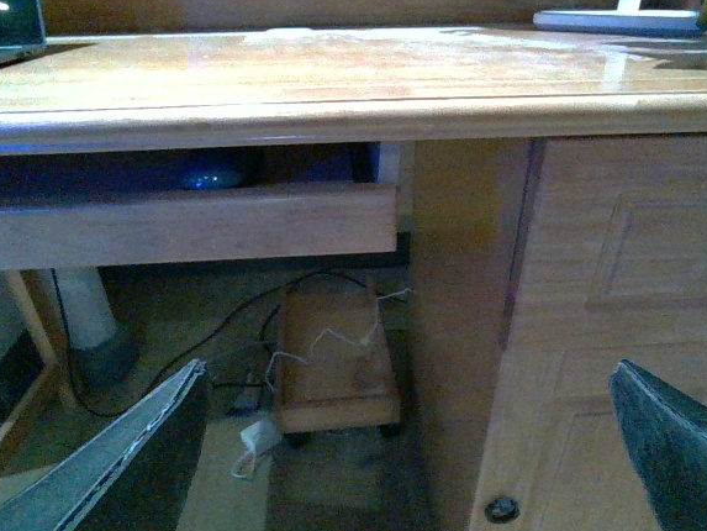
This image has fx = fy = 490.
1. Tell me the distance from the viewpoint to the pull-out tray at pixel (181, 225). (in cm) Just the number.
34.4
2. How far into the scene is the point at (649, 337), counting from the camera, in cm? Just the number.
43.2
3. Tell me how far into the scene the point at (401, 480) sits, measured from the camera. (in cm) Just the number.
89.1
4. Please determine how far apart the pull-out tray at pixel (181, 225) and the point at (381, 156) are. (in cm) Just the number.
14.7
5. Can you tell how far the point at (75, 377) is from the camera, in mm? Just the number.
1080
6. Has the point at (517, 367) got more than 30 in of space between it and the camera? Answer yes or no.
No
